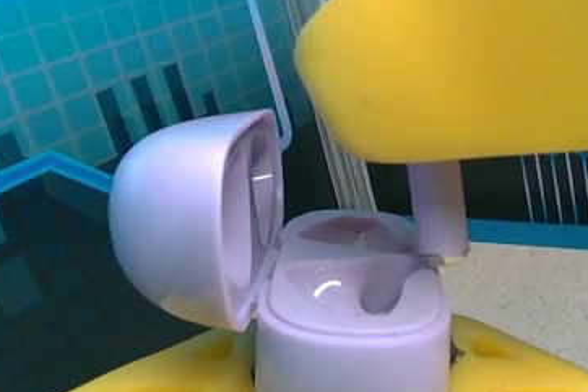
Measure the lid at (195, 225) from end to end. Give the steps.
Physical size ≈ 2.2 cm
Edges: (195, 121), (195, 322)
Size in the image = 322 - 121 = 201 px
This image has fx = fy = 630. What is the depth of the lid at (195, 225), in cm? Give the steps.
Depth = focal length * physical size / size in the image = 630 * 2.2 / 201 = 6.9 cm
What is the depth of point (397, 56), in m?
0.060
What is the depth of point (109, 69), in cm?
63.3
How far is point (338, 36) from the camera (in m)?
0.062
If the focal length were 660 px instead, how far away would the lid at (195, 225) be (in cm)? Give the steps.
Depth = focal length * physical size / size in the image = 660 * 2.2 / 201 = 7.2 cm
